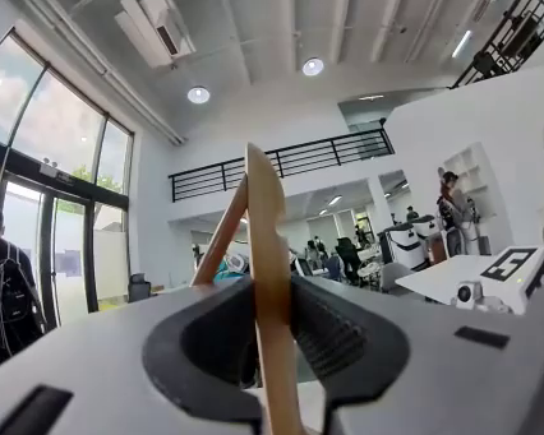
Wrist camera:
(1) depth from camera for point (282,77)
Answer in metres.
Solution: 5.159 m.
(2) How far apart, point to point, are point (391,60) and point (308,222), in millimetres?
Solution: About 7371 mm.
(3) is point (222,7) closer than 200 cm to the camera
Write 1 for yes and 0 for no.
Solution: 0
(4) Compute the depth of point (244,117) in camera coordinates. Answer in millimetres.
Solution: Estimated at 5165 mm.
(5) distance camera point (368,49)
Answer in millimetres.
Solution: It's roughly 4401 mm from the lens.
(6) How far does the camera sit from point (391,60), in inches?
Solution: Roughly 187.7 in from the viewpoint.
